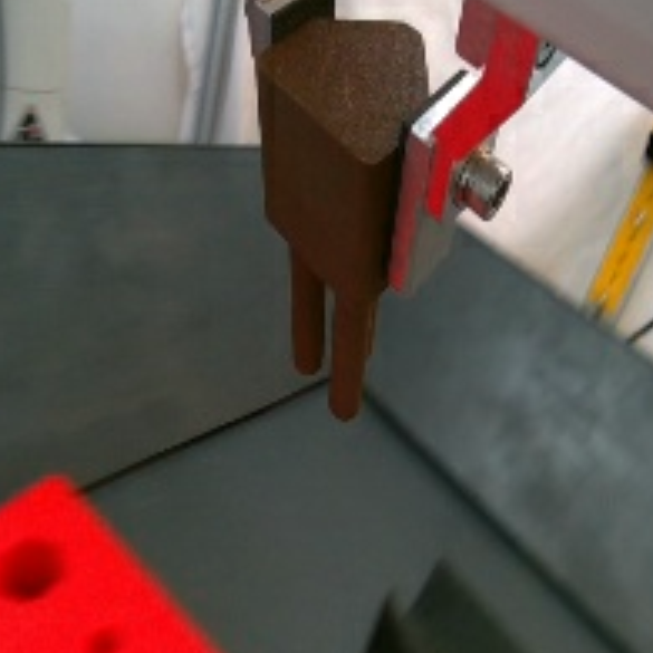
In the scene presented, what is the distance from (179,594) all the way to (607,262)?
53.1cm

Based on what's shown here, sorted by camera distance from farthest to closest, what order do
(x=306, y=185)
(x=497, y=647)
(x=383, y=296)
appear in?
(x=383, y=296) → (x=497, y=647) → (x=306, y=185)

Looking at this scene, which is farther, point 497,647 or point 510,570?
point 510,570

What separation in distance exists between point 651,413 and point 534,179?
0.28m

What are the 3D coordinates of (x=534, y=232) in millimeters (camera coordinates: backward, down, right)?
(-705, -95, 279)

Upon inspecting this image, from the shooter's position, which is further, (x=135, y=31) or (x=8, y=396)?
(x=135, y=31)

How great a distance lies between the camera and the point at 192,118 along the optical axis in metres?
1.06

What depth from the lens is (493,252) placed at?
2.087ft

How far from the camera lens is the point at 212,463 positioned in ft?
1.56

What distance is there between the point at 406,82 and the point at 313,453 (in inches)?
16.88

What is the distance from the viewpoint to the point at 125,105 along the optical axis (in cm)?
97.7

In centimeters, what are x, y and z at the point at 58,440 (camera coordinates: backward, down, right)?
(-39.4, 6.5, -20.3)

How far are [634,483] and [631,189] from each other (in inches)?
10.81

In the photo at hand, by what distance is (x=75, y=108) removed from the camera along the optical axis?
0.91 meters

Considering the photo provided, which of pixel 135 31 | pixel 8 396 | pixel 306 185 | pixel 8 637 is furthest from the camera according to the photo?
pixel 135 31

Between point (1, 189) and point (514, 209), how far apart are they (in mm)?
602

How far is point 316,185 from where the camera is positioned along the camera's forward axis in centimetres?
12.0

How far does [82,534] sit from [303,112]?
0.949ft

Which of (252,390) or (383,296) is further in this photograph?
(383,296)

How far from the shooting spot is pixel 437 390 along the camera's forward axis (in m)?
0.59

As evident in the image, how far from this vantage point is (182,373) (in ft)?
1.56

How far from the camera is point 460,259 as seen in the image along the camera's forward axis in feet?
2.11

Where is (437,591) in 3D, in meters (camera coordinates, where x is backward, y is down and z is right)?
(-0.422, 0.158, 0.088)
